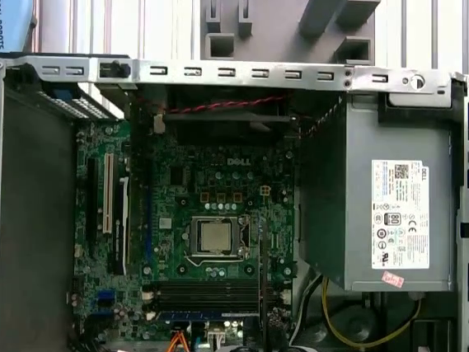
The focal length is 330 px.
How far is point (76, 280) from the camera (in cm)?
35.1
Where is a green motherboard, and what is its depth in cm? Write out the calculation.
Position in the image: (172, 214)
Edges: (75, 229), (294, 236)
Size in the image = √((294 − 75)² + (236 − 229)²) = 219 px
True size ≈ 24.3 cm
Depth = focal length × true size ÷ size in the image = 330 × 24.3 ÷ 219 = 36.6 cm
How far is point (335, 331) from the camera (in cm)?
33.6
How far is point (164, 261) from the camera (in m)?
0.36
